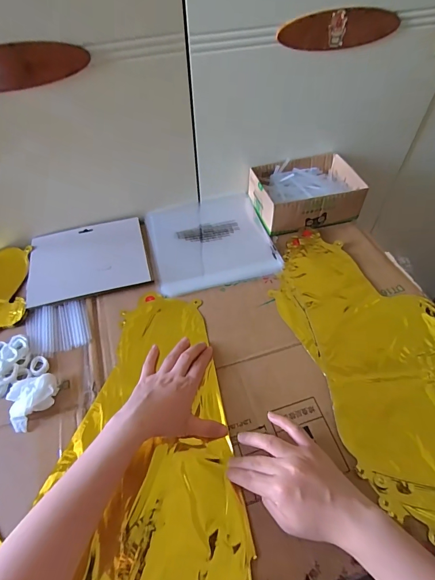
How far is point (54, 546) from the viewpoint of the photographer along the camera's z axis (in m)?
0.282

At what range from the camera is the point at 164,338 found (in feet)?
1.606

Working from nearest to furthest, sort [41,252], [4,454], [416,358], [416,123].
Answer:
[4,454] < [416,358] < [41,252] < [416,123]

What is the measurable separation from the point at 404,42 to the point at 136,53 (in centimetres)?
45.0

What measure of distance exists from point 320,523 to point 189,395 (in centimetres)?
18.8

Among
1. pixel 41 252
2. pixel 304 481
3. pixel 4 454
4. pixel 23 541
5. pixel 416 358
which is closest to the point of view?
pixel 23 541

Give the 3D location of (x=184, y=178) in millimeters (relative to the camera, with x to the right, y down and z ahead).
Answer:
(-66, -226, 675)

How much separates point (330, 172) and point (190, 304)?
39.6 centimetres

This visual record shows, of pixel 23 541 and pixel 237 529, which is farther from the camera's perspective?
pixel 237 529

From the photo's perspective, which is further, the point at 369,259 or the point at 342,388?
the point at 369,259

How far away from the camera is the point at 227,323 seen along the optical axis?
507 mm

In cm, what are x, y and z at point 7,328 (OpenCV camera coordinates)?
(-31.4, 5.8, 50.0)

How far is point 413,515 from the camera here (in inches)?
14.00

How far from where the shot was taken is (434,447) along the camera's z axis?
389mm

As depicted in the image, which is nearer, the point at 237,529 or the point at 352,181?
the point at 237,529

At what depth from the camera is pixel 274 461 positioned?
346mm

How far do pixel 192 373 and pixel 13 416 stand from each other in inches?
8.97

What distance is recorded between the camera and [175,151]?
643 millimetres

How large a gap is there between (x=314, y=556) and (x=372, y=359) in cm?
23.8

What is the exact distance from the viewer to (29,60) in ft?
1.368

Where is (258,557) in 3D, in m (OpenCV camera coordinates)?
(0.041, 0.271, 0.340)

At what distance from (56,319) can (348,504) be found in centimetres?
44.8

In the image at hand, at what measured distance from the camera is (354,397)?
1.400 feet
